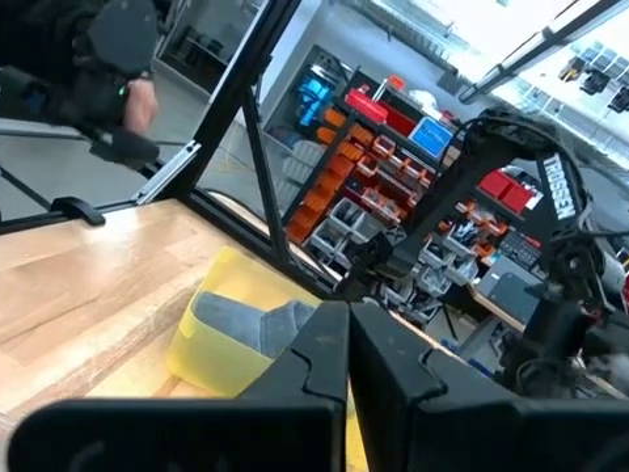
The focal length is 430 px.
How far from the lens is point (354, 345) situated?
0.087 meters

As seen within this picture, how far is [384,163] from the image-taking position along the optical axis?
214.6cm

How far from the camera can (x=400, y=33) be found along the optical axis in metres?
4.020

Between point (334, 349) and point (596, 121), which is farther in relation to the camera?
point (596, 121)

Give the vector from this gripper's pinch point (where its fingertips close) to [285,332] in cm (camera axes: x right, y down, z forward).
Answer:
(-3.8, 7.7, 31.6)

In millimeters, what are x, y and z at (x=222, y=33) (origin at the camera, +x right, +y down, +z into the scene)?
(-962, -2105, 4396)

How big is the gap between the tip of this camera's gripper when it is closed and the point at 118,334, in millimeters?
336

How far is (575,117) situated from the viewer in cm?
354.5

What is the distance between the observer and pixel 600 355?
424 millimetres

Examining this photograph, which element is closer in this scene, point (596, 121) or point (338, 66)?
point (596, 121)

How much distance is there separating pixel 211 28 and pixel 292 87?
3.438ft

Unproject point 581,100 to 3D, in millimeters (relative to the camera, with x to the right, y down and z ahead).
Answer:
(2194, -1117, 3529)

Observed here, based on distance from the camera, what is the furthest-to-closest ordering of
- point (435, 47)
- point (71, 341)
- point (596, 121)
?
point (435, 47), point (596, 121), point (71, 341)

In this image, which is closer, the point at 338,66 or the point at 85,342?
the point at 85,342

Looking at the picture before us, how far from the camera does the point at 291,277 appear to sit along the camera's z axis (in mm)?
711

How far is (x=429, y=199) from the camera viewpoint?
686mm

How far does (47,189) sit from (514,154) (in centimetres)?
199.6

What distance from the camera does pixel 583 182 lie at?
0.515 m

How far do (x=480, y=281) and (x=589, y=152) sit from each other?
2328 mm

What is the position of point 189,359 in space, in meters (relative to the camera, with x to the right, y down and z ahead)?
(-0.111, 0.110, 0.375)

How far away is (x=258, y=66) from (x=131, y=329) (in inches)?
17.89

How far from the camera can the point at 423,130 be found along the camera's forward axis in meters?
2.149

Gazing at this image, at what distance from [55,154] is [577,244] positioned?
98.35 inches

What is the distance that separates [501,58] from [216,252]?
358.1 cm

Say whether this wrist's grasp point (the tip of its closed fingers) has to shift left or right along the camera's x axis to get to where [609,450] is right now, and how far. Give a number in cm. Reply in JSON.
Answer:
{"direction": "right", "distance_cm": 1.7}

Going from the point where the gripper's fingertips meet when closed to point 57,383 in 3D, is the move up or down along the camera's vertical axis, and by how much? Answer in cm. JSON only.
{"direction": "down", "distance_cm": 8.9}

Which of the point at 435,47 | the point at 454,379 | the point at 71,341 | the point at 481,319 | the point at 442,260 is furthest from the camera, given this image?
the point at 435,47
